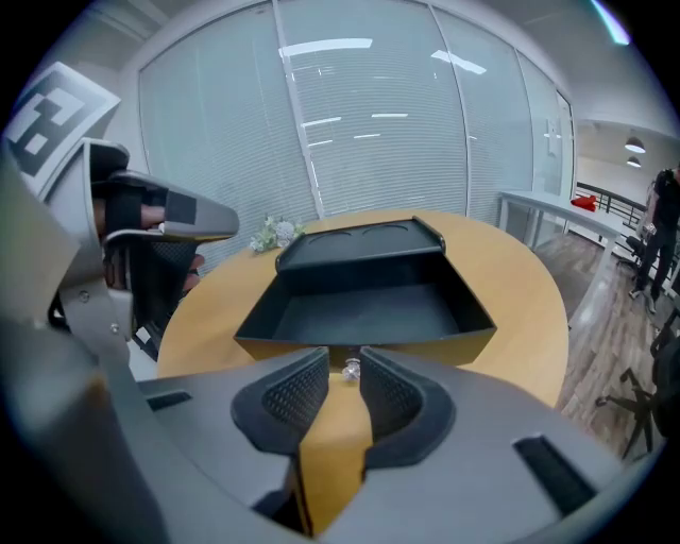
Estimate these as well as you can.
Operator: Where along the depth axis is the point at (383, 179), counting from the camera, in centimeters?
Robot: 83.2 cm.
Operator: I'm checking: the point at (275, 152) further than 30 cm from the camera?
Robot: Yes.
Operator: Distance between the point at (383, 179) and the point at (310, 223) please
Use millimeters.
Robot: 485 mm.
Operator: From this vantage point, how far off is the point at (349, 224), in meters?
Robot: 0.625 m.
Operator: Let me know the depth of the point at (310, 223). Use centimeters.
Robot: 83.3 cm.
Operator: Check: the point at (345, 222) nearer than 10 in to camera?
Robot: No.
